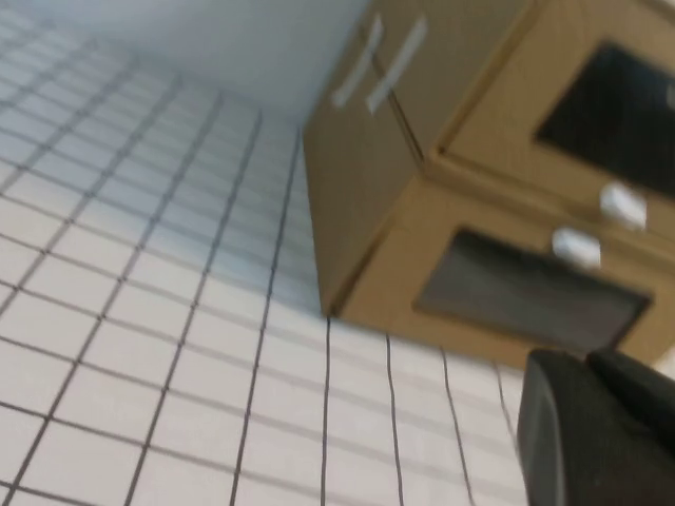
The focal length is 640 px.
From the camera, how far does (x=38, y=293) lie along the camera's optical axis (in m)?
0.349

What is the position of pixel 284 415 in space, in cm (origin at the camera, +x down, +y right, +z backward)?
(8.6, -3.0, -35.1)

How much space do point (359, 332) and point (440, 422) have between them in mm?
80

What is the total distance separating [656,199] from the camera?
0.434 metres

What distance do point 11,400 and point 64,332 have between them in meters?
0.050

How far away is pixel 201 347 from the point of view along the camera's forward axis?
36.7cm

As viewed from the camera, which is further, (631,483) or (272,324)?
(272,324)

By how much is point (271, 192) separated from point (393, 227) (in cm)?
17.4

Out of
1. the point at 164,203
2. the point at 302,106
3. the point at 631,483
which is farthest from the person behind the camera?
the point at 302,106

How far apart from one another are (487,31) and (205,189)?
0.819ft

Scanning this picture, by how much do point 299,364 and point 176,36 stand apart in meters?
0.426

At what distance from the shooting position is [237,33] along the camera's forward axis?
0.658 m

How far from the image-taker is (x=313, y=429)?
35.2cm

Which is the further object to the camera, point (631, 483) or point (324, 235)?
point (324, 235)

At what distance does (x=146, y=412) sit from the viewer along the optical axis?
316 millimetres

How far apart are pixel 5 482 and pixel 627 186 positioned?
38.7cm

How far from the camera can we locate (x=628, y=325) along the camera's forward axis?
0.502 metres

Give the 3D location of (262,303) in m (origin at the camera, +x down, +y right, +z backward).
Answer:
(0.029, -0.051, -0.421)

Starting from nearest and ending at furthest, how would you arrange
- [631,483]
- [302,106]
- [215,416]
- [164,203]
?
1. [631,483]
2. [215,416]
3. [164,203]
4. [302,106]

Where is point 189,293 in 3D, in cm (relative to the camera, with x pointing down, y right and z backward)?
(2.1, -9.3, -39.9)

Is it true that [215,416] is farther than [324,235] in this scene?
No

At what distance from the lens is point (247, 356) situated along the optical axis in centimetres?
37.5

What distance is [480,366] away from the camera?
0.472 meters
